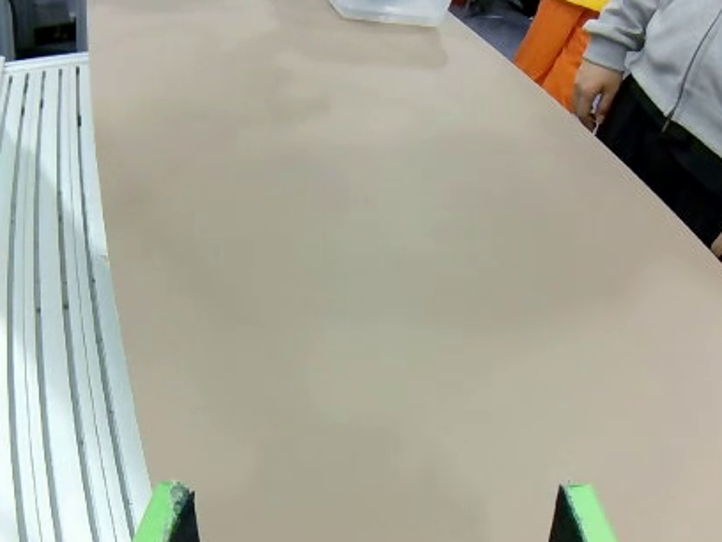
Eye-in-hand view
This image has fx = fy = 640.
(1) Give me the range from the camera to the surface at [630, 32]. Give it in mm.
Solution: 960 mm
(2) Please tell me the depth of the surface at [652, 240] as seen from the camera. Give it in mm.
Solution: 627 mm
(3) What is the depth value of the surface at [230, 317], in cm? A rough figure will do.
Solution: 44 cm
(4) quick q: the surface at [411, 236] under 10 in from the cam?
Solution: no
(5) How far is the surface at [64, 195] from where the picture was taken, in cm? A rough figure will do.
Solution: 74 cm
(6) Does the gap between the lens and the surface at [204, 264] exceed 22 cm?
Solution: yes
